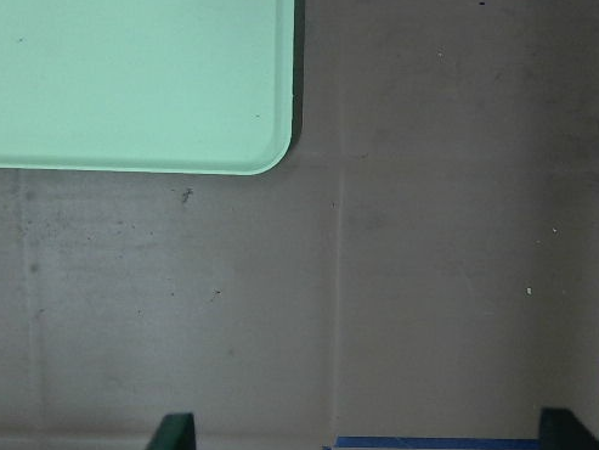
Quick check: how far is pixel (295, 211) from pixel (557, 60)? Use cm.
22.9 centimeters.
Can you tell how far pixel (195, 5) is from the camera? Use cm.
42.3 centimeters.
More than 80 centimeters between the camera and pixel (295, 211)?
No.
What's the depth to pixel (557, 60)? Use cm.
41.8 centimeters.
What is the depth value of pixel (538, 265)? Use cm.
44.3 centimeters.
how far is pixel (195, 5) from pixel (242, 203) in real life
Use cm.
15.2 centimeters.
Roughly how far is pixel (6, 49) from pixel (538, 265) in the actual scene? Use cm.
44.2 centimeters.
